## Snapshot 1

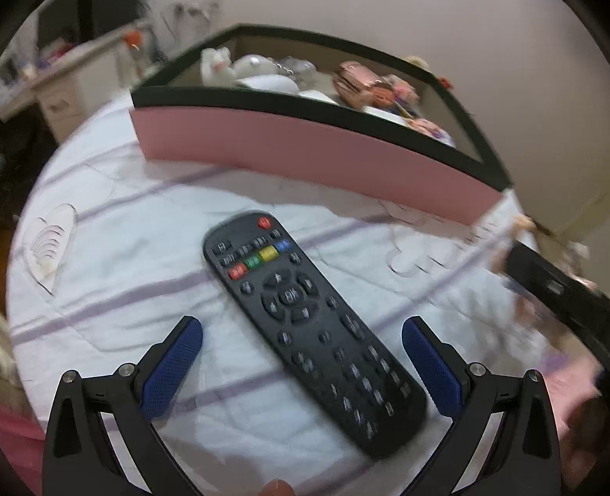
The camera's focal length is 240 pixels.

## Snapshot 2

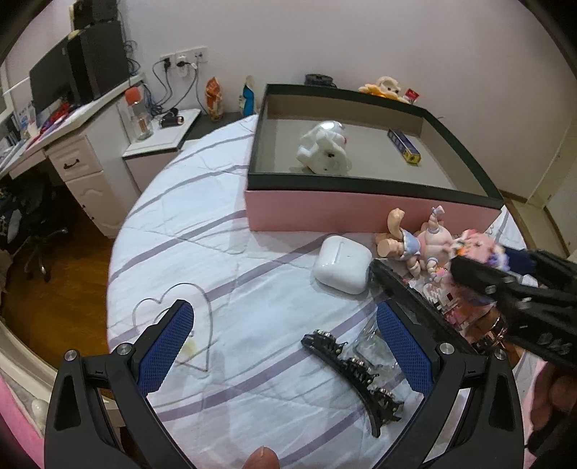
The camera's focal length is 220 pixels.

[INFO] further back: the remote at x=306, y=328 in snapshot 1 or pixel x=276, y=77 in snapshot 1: Pixel x=276, y=77 in snapshot 1.
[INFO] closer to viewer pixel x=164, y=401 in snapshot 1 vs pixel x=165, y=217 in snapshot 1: Pixel x=164, y=401 in snapshot 1.
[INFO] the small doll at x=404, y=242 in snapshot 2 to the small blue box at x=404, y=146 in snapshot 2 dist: 185 mm.
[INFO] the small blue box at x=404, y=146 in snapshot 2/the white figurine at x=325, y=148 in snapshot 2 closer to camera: The white figurine.
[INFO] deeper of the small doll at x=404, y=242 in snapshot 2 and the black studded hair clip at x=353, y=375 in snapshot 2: The small doll.
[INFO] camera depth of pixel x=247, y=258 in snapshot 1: 114 mm.
